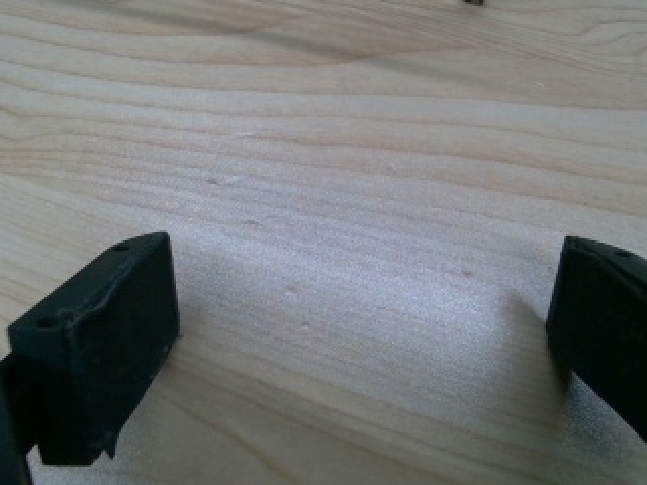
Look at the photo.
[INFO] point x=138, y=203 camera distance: 0.114 m
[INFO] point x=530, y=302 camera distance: 0.102 m
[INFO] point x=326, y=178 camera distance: 0.118 m
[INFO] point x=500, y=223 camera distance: 0.111 m
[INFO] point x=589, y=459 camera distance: 0.087 m
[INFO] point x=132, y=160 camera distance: 0.120 m
